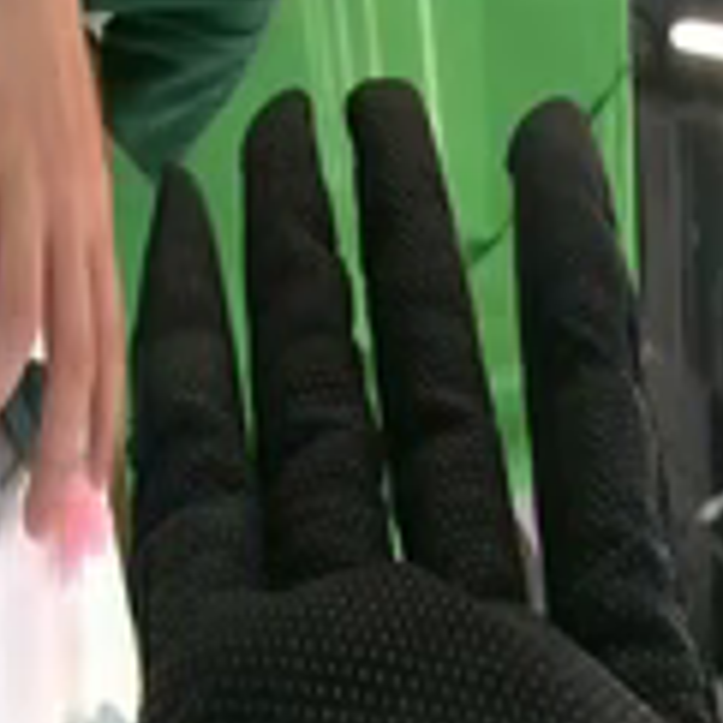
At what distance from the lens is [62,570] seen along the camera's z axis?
391mm

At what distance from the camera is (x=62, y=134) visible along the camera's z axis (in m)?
0.303

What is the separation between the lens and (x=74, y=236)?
303 mm

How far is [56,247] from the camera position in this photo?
300 millimetres

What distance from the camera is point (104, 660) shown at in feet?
1.452

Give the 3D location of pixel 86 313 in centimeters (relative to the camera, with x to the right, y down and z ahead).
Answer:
(-12.2, -1.3, 30.6)

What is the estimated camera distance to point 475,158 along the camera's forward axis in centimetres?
151.0

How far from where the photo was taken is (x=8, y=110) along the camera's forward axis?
0.959 ft

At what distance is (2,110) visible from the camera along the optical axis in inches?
11.46

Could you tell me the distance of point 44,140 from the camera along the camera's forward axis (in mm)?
299
